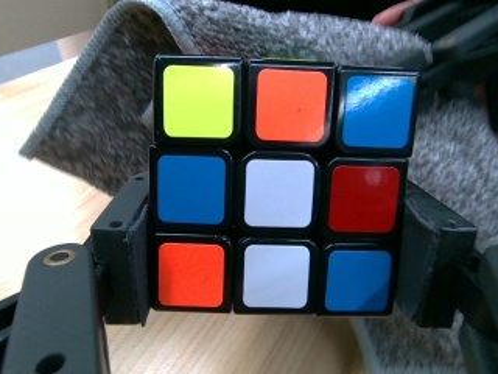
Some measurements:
Question: Does the width of the scrambled puzzle cube at pixel (282, 148) fall short of 1 inch?
(A) Yes
(B) No
Answer: B

Question: right or left: to end up in the horizontal centre of the frame, which way does the grey cloth at pixel (91, 137) move?
(A) left
(B) right
Answer: B

Question: Getting the grey cloth at pixel (91, 137) to the scrambled puzzle cube at pixel (282, 148) means moving it which way on screen, right or left?
(A) left
(B) right
Answer: B

Question: To get the grey cloth at pixel (91, 137) over to the scrambled puzzle cube at pixel (282, 148), would it have to move closer to the camera or farther from the camera?
(A) closer
(B) farther
Answer: A

